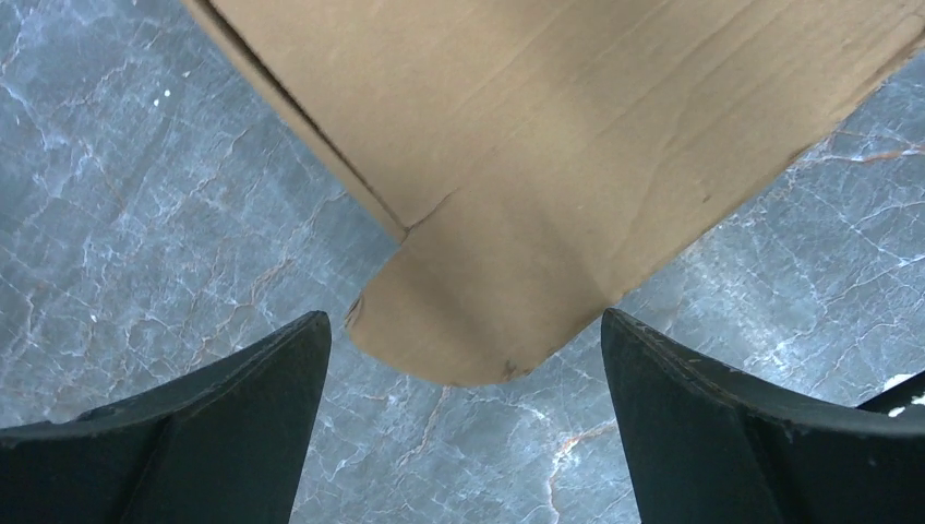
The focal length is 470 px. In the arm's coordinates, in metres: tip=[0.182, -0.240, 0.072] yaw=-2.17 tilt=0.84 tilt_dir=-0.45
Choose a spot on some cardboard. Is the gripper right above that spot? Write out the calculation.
Cardboard: pixel (548, 133)
Going straight down, the gripper lands at: (465, 320)
Offset right in the image ≈ 0.027 m
Offset up in the image ≈ 0.058 m
Image right, in the arm's axes = (cos(yaw), sin(yaw)) = (cos(-2.17), sin(-2.17)) = (-0.564, -0.826)
Image up, in the arm's axes = (-sin(yaw), cos(yaw)) = (0.826, -0.564)
Move = offset right × image right + offset up × image up = 0.027 × (-0.564, -0.826) + 0.058 × (0.826, -0.564) = (0.033, -0.055) m
New position = tip + move = (0.182, -0.240) + (0.033, -0.055) = (0.215, -0.295) m
Length of the move = √(0.033² + (-0.055)²) = 0.064 m
Lined up (within 0.02 m)? 0.064 ≥ 0.02, so no
